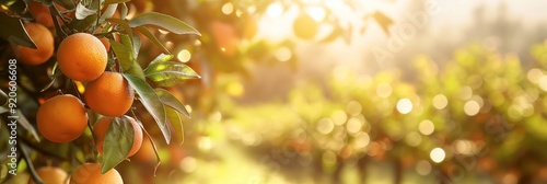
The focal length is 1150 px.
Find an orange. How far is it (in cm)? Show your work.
Pixel: (61, 118)
Endpoints: (38, 127), (84, 111)
Apparent span = sqrt((84 - 38)^2 + (127 - 111)^2) = 49 px
Real span ≈ 6.9 cm
Depth = focal length * real span / apparent span = 1150 * 6.9 / 49 = 161.9 cm
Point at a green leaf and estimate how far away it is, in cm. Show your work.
Pixel: (163, 23)
Endpoints: (134, 18), (200, 34)
Apparent span = sqrt((200 - 134)^2 + (34 - 18)^2) = 68 px
Real span ≈ 9.9 cm
Depth = focal length * real span / apparent span = 1150 * 9.9 / 68 = 167.4 cm
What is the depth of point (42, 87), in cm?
208.3
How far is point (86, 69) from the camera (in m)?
1.57
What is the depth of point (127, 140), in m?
1.59
